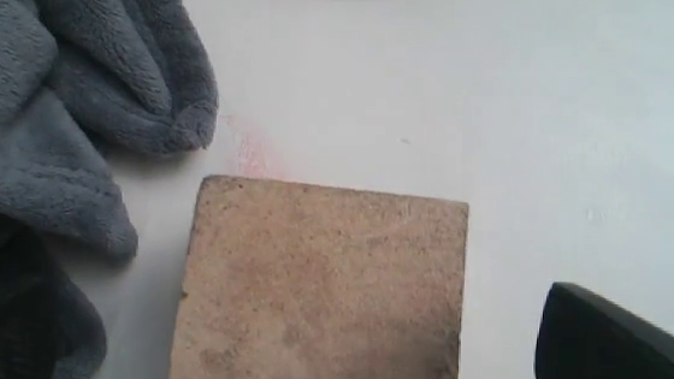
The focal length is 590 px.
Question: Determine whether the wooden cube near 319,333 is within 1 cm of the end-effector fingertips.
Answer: No.

